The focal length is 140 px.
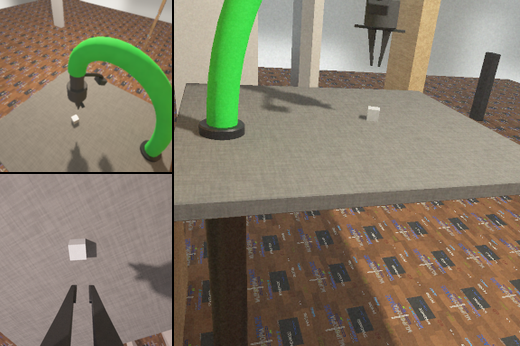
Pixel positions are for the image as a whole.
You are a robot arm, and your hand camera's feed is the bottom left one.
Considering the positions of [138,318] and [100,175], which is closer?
[100,175]

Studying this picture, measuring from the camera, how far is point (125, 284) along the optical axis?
31.8 centimetres

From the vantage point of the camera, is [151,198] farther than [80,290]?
No

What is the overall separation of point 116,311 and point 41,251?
0.764 feet

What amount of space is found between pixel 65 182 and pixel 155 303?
328 millimetres

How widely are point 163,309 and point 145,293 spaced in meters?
0.077

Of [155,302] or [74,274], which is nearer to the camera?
[74,274]

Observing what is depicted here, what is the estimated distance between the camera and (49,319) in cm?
36.9

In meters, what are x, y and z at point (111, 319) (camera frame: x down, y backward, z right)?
(0.157, -0.370, 0.067)

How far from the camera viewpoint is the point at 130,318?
0.368m

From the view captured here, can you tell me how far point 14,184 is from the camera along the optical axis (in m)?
0.226

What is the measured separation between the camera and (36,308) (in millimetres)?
351

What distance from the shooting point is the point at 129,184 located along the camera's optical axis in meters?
0.227

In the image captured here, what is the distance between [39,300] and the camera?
339 mm

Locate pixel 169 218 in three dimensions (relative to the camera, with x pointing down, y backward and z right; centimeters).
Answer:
(-7.3, -25.2, 14.9)

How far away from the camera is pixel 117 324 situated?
1.243ft

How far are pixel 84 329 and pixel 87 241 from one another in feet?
0.831
